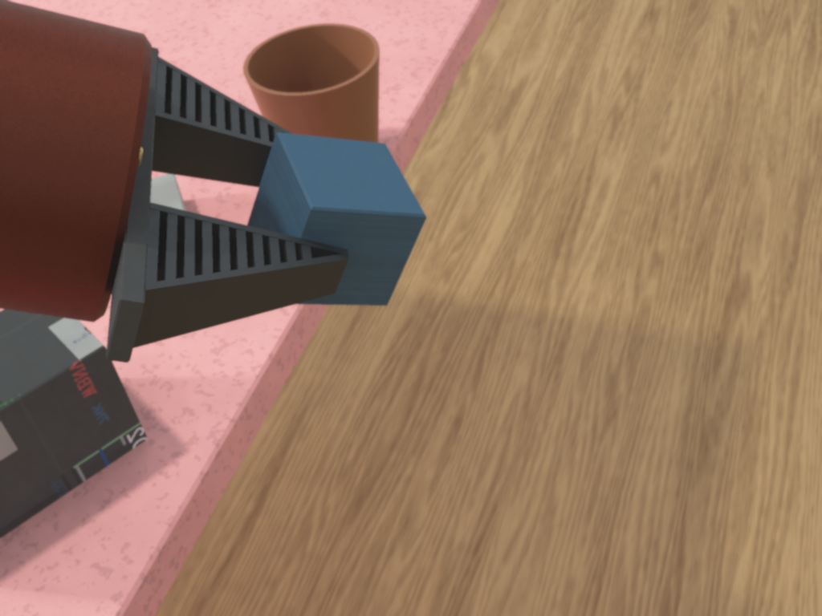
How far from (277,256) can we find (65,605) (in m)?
0.28

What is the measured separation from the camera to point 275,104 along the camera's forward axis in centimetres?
62.5

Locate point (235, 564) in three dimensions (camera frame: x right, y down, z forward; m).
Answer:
(-0.226, 0.330, 1.315)

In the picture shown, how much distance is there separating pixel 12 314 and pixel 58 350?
0.04 metres

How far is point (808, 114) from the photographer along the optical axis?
6.152 feet

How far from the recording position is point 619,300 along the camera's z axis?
1.58 m

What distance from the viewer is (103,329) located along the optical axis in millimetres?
614

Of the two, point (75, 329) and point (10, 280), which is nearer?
point (10, 280)

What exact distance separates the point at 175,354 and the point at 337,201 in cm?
32.4

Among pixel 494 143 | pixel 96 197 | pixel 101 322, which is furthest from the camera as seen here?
pixel 494 143

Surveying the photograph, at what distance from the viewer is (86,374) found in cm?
49.7

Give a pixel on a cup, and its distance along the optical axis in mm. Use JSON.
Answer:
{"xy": [316, 70], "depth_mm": 690}

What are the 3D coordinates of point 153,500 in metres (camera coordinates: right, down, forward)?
(-0.130, 0.097, 0.516)

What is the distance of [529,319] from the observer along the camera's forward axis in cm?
157.4

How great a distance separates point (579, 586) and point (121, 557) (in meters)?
0.85

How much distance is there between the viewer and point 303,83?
27.27 inches

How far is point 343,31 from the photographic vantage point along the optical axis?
2.197 feet

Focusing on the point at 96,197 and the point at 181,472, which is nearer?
the point at 96,197
